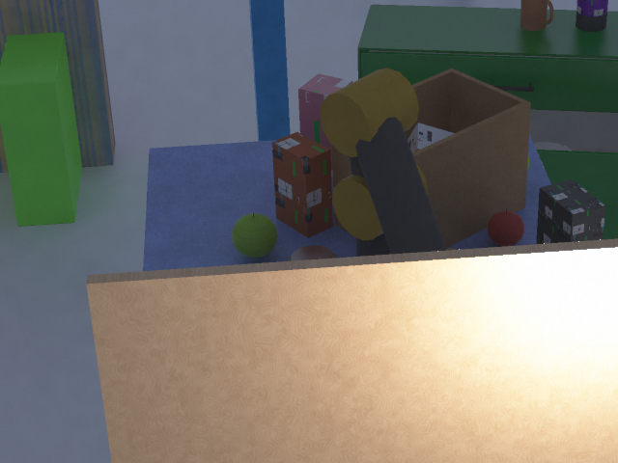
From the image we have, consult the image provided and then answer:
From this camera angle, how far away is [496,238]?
2.542 meters

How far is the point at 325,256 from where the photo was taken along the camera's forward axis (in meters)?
2.498

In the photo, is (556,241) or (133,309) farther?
(556,241)

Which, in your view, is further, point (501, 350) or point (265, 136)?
point (265, 136)

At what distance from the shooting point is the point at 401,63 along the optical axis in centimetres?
351.8

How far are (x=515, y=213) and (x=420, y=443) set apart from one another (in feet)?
2.412

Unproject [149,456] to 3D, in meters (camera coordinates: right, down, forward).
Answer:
(-0.213, 0.300, 1.905)

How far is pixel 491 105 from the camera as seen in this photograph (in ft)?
8.632

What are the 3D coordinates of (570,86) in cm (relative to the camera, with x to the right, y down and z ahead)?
(63.6, -35.4, 348.0)

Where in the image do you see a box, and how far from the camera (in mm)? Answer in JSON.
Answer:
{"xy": [302, 184], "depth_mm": 2563}

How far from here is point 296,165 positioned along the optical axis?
8.383ft

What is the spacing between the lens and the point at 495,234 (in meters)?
2.539

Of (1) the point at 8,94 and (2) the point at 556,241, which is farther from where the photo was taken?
(1) the point at 8,94

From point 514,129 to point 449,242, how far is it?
0.233 metres

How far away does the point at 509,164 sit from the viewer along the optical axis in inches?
102.14

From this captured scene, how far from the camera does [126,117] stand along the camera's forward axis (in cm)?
486.3

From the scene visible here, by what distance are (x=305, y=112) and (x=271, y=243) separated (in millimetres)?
286

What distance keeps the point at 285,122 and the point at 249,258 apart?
1.247m
